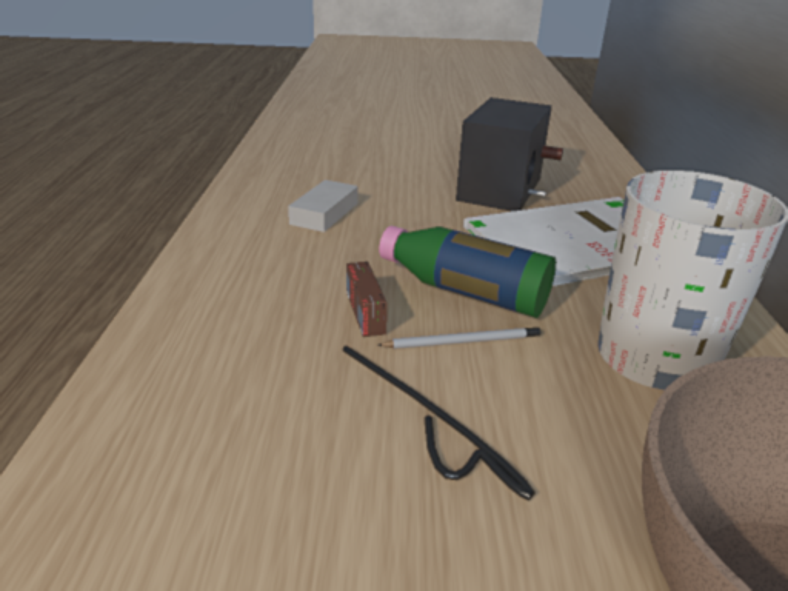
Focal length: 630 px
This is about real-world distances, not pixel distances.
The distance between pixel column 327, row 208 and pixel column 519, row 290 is 232 millimetres.
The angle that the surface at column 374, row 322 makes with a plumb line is 0 degrees.
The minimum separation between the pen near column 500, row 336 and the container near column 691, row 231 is 42 millimetres.
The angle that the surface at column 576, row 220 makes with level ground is 0 degrees.
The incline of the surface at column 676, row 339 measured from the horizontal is 87 degrees.
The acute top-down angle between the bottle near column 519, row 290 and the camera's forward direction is 62 degrees.
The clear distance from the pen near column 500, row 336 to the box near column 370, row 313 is 13 millimetres.
